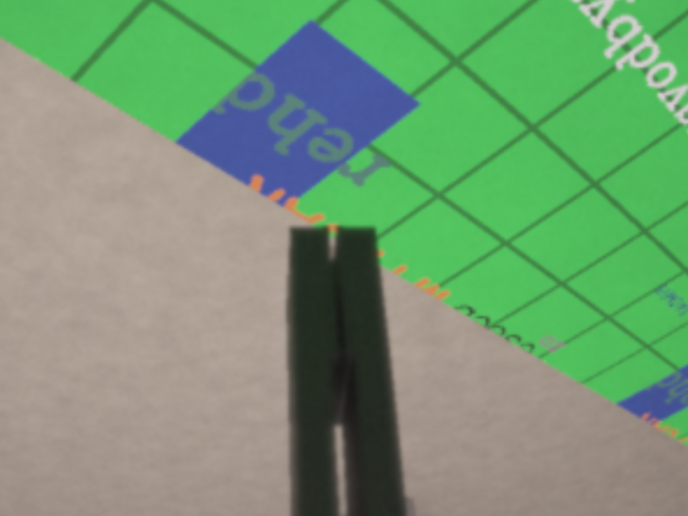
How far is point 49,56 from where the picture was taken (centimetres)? 30.7 centimetres
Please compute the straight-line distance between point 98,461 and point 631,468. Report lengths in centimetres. 169.3 centimetres
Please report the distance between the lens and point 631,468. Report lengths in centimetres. 269.5 centimetres
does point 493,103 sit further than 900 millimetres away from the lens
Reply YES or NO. NO
